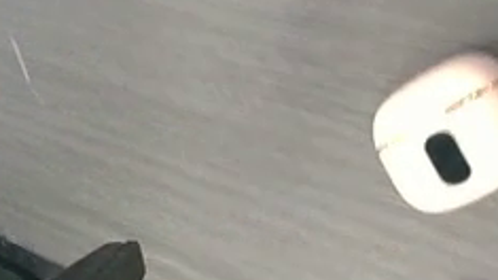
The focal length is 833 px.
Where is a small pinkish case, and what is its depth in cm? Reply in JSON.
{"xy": [458, 132], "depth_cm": 25.8}
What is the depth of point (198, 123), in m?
0.34
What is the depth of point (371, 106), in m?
0.30
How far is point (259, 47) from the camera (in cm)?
31.9
